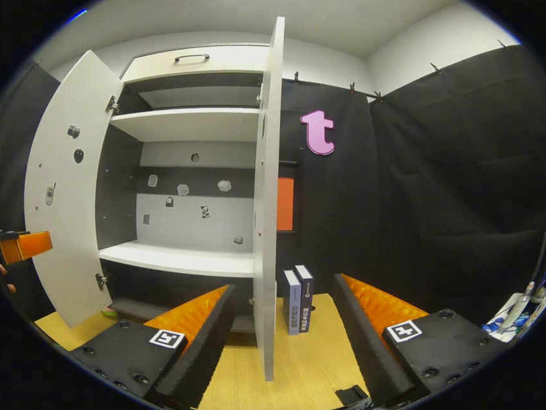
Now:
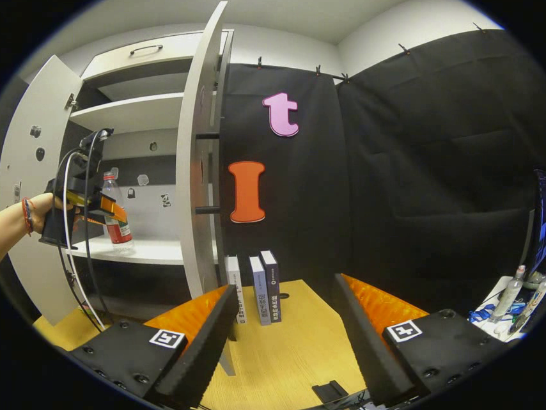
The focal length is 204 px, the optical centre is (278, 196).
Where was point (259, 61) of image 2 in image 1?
[296, 76]
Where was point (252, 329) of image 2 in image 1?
[280, 338]
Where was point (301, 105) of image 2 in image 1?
[337, 123]
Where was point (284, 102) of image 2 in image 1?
[321, 120]
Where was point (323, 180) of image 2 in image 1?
[356, 198]
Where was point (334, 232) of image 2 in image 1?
[362, 249]
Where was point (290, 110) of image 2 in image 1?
[326, 129]
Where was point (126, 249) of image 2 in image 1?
[162, 257]
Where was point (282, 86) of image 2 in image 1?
[318, 103]
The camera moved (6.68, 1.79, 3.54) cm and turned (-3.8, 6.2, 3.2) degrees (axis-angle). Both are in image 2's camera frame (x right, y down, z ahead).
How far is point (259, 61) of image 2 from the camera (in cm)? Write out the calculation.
Same point in image 1: (296, 76)
Lens distortion: too large to triangulate
Estimated depth ≈ 111.5 cm
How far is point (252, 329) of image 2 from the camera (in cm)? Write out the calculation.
Same point in image 1: (280, 338)
Lens distortion: too large to triangulate
Estimated depth ≈ 58.4 cm
